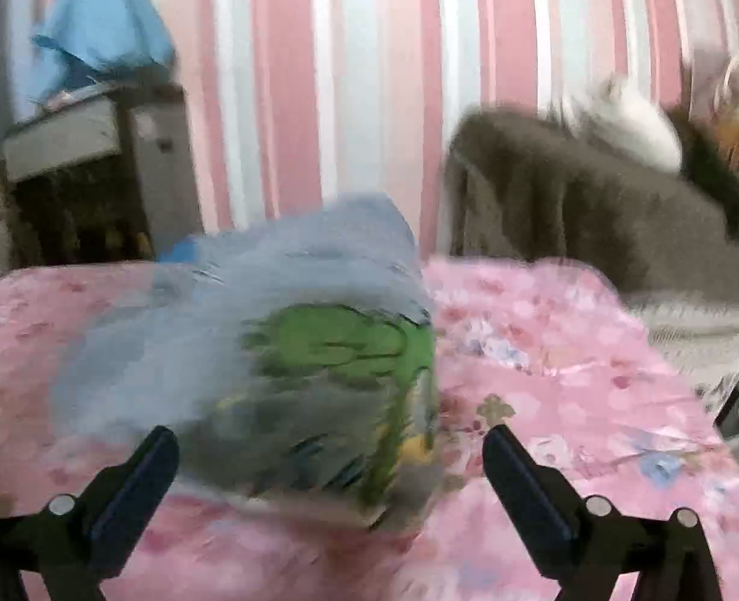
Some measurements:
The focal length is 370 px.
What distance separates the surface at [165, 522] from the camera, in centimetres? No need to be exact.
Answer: approx. 16 cm
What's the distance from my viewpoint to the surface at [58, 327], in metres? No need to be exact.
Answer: approx. 0.33 m
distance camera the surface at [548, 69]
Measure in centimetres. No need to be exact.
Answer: approx. 72 cm
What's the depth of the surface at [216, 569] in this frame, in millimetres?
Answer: approx. 141 mm
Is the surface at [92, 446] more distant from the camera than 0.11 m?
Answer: yep
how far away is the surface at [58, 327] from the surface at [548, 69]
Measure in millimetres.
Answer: approx. 1105 mm
